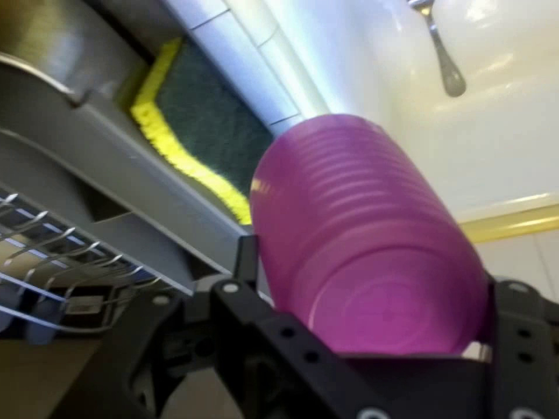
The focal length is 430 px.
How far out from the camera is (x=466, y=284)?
0.123m

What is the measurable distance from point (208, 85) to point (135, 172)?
0.074m

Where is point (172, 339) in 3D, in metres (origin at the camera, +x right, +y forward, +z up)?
(-0.027, 0.108, -0.033)

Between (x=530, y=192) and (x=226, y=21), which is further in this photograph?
(x=530, y=192)

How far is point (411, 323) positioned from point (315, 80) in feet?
0.909

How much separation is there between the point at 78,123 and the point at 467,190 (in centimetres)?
47.1

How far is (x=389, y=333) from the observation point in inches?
5.00

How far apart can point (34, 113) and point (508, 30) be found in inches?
19.46

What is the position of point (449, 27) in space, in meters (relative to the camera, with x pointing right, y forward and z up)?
(0.189, 0.484, 0.203)

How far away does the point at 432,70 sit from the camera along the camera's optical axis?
20.75 inches

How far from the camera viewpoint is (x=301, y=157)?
0.520 ft

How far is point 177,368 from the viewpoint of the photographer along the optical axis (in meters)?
0.114

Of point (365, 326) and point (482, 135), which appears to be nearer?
point (365, 326)

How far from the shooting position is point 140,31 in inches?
9.99

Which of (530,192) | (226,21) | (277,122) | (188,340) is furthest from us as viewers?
(530,192)

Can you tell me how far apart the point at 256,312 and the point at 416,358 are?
1.49 inches

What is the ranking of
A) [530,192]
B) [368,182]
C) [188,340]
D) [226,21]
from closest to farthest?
[188,340], [368,182], [226,21], [530,192]

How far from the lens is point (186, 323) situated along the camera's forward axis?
112 millimetres

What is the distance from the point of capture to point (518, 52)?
507 millimetres

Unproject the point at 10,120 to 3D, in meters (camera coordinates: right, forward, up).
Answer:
(-0.118, 0.184, 0.039)

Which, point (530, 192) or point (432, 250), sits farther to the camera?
point (530, 192)

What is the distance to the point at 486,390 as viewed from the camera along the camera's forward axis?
0.079 meters

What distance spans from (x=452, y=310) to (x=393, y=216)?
1.33 inches
